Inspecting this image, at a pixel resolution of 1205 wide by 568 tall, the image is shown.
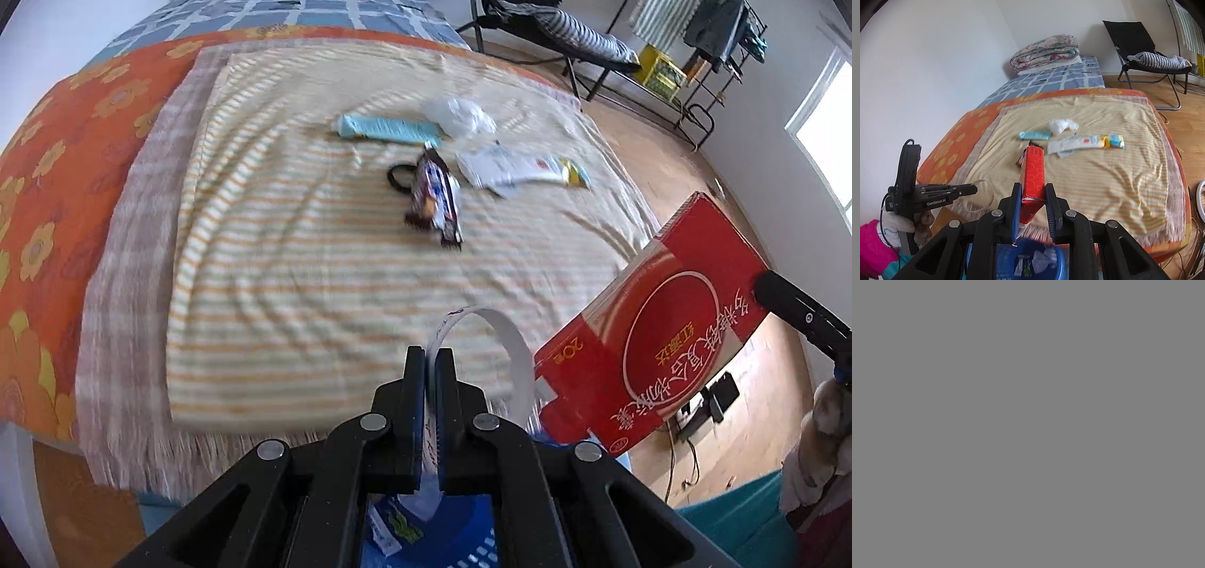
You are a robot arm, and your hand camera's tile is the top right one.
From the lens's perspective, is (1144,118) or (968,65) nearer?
(1144,118)

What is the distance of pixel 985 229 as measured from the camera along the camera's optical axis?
0.06 m

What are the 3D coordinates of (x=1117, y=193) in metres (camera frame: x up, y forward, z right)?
(-0.099, 0.214, 0.163)

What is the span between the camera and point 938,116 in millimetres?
831

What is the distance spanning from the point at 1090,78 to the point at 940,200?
915 mm

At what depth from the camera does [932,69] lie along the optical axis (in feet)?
2.39

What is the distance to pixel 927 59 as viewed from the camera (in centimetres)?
67.8

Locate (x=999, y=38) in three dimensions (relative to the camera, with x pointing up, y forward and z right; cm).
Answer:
(126.7, 136.4, -39.5)

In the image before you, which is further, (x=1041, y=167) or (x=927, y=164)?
(x=927, y=164)

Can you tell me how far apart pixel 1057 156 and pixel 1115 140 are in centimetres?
15.4

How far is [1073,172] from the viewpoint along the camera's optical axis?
29.0 centimetres

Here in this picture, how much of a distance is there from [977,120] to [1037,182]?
2.470ft

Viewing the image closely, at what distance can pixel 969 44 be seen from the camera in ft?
3.29

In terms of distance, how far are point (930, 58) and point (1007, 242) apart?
1.19 meters

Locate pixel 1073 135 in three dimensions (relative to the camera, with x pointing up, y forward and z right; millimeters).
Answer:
(14, 378, 114)

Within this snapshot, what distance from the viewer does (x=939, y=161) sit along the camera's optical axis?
0.60 metres

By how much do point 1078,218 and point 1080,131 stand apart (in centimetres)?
34.2

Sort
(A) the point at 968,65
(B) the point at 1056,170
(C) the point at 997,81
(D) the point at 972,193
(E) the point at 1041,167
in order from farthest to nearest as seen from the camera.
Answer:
(C) the point at 997,81 → (A) the point at 968,65 → (B) the point at 1056,170 → (D) the point at 972,193 → (E) the point at 1041,167

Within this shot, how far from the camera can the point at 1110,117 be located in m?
0.39

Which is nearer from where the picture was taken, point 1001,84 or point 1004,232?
point 1004,232

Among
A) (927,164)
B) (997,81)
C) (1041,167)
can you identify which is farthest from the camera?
(997,81)

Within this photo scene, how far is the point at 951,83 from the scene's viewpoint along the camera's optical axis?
0.90 metres

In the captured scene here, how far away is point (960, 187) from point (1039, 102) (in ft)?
1.55
